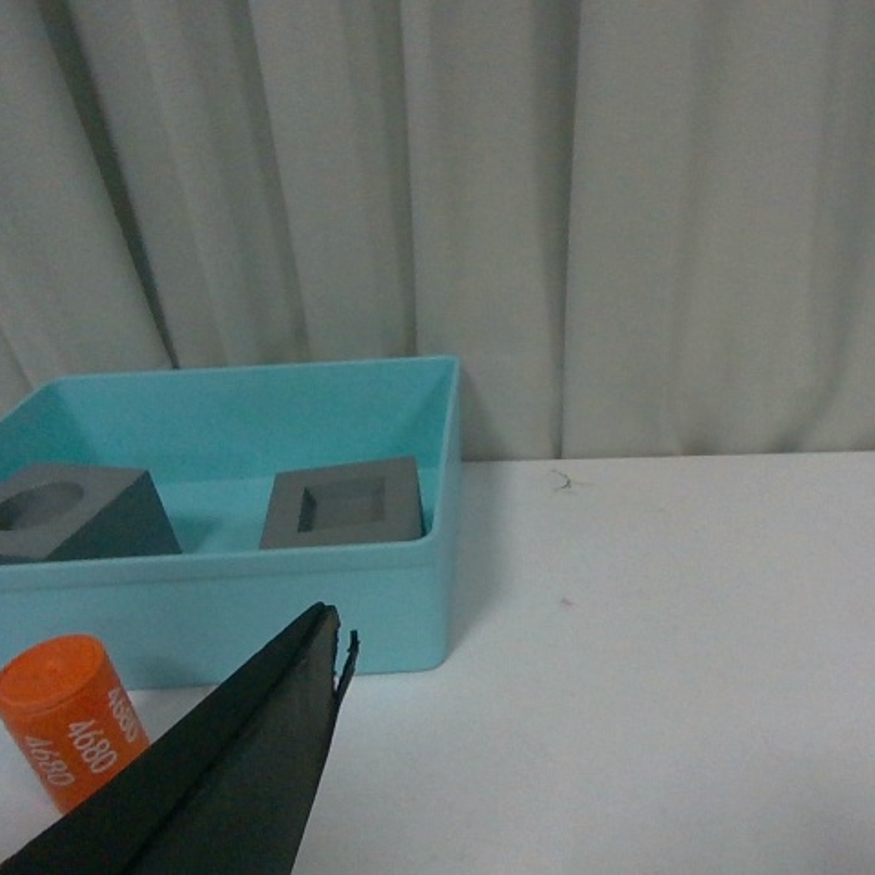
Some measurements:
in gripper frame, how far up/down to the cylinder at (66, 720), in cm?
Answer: 19.6 down
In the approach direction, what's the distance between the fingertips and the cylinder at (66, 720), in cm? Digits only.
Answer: 13.9
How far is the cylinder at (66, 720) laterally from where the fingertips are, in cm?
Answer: 22.1 to the left
